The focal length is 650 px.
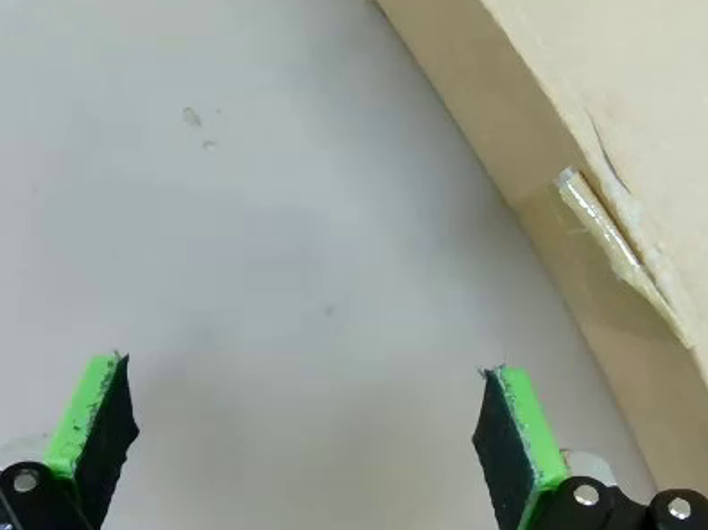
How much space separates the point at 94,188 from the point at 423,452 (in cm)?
14.2

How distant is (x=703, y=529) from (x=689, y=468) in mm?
80

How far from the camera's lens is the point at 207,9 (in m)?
0.211

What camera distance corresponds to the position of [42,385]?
0.671 ft

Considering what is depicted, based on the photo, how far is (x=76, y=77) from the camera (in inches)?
8.30

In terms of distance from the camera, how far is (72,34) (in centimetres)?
21.2

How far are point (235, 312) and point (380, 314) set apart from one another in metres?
0.047

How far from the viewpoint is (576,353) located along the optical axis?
0.203 metres

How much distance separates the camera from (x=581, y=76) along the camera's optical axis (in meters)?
0.122

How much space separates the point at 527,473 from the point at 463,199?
0.114 m

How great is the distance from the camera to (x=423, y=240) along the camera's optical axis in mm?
206

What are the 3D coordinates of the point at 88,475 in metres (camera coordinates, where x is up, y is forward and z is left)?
(-0.038, 0.104, 0.046)

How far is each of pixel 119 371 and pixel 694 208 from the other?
0.413 feet

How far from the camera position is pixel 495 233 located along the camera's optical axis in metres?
0.206

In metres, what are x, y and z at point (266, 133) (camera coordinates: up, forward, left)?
(0.044, 0.209, 0.029)

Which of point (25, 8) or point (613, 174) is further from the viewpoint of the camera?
point (25, 8)

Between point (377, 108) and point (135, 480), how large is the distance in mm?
150

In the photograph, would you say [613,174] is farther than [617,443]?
No

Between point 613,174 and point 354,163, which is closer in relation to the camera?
point 613,174

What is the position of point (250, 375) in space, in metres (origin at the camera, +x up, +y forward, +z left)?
(-0.036, 0.204, 0.033)

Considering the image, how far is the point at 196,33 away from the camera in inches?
8.31
